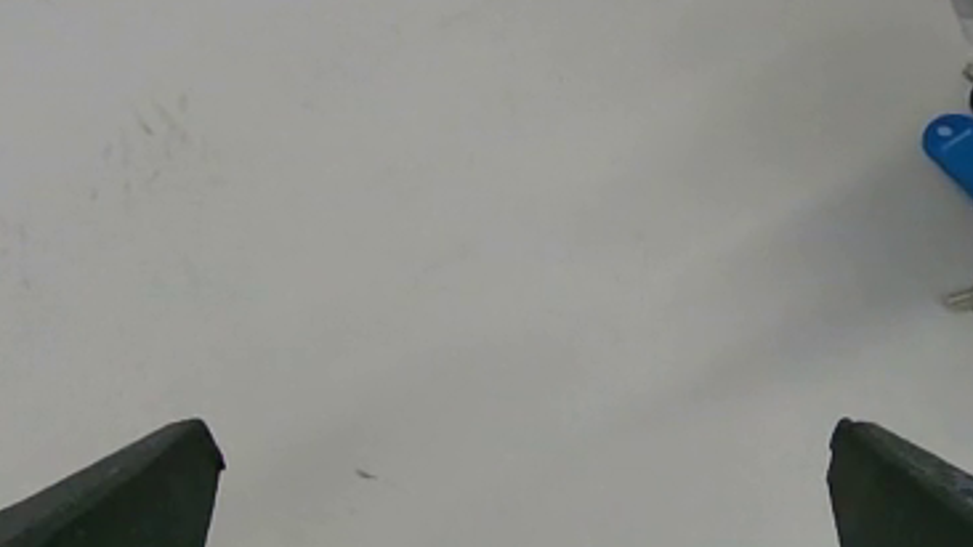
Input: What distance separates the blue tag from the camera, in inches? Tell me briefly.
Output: Approximately 14.4 inches.
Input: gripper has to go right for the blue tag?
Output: yes
